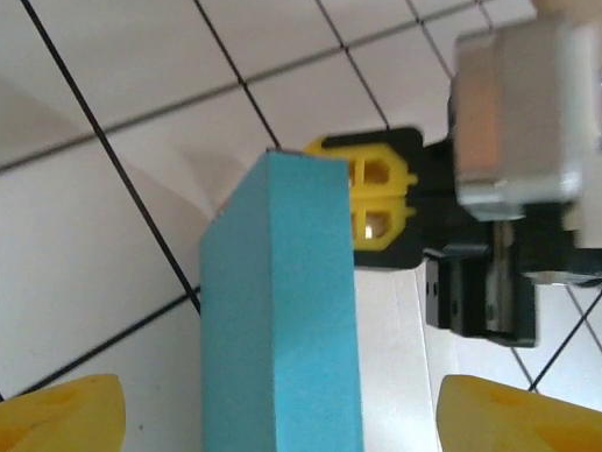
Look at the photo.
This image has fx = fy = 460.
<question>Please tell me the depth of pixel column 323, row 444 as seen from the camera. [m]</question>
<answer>0.13 m</answer>
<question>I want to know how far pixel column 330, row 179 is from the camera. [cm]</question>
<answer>15 cm</answer>
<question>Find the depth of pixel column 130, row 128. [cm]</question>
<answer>25 cm</answer>
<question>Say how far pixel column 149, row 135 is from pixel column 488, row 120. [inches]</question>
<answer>8 in</answer>
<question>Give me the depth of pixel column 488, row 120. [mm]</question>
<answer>105 mm</answer>
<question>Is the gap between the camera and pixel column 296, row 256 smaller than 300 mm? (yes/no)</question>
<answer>Yes</answer>
